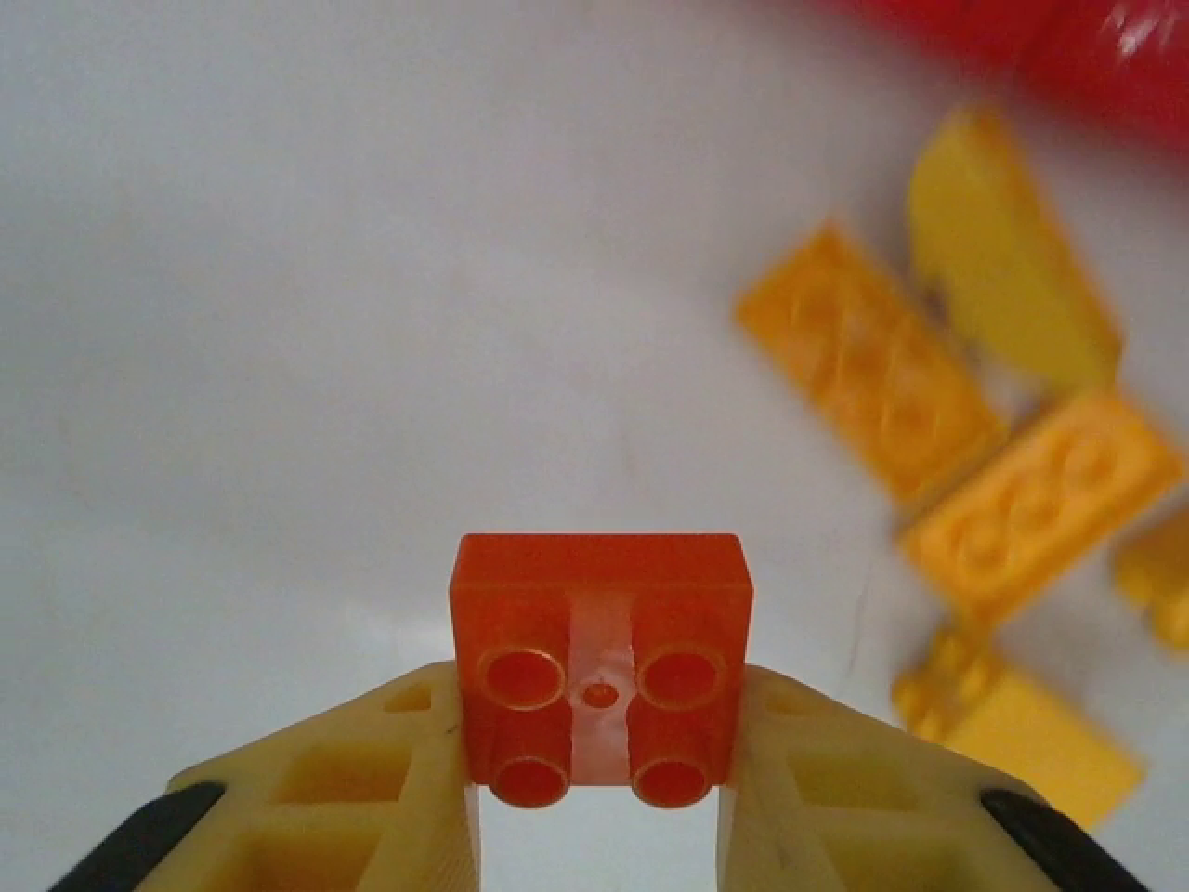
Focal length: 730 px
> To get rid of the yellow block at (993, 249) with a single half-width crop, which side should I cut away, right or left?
right
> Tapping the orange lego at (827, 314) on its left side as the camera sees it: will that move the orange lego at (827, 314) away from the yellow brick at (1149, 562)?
no
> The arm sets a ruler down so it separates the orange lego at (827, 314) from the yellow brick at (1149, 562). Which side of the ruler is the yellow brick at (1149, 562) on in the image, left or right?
right
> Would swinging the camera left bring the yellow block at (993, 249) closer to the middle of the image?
no
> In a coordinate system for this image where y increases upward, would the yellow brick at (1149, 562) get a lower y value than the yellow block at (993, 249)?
yes
